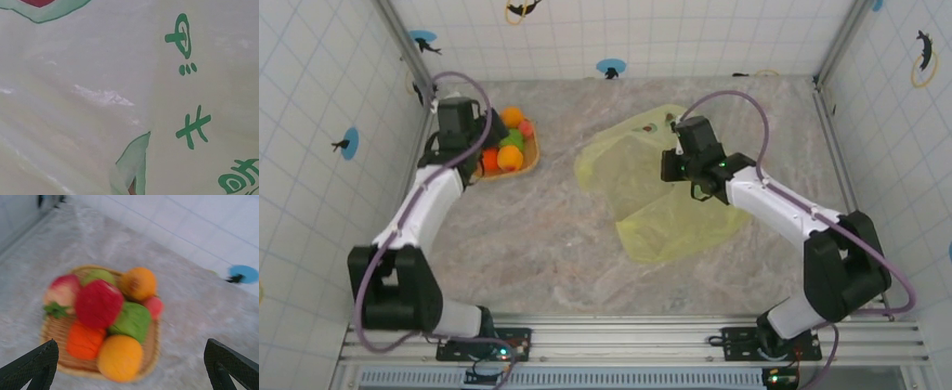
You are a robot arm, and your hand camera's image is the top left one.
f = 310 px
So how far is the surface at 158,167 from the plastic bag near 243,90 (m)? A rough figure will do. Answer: about 0.09 m
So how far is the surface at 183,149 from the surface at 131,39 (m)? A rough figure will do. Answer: about 0.11 m
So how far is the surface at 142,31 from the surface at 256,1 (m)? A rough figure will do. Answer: about 0.10 m
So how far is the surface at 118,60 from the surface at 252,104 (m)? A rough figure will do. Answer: about 0.12 m
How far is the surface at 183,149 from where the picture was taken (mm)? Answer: about 234 mm
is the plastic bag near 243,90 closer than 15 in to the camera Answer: yes
